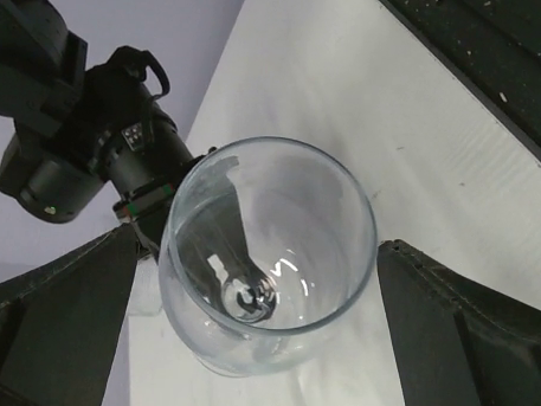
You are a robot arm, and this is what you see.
Q1. How far apart, point to point, are point x=225, y=71 and point x=166, y=400 in inches? Roughly is fine.
A1. roughly 17 inches

Q2. Distance of point x=166, y=400 from the lens in inches? Roughly is fine.
A2. roughly 24 inches

Q3. Which is further off, point x=70, y=359 or point x=404, y=225?
A3. point x=404, y=225

